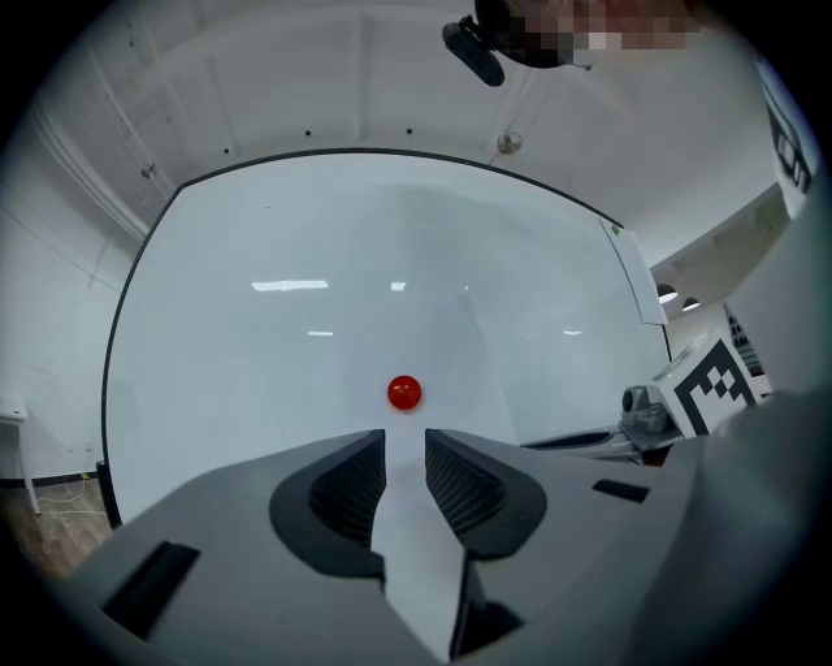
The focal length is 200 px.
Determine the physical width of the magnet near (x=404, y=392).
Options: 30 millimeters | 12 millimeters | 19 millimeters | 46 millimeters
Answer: 30 millimeters
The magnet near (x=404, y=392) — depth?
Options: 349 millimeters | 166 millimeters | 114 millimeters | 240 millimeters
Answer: 166 millimeters
